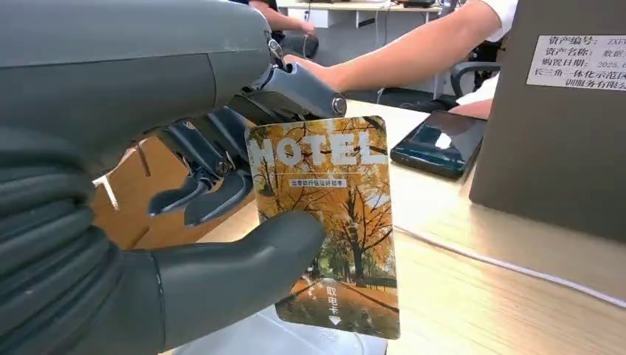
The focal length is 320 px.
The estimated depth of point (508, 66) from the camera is 8.0 inches.
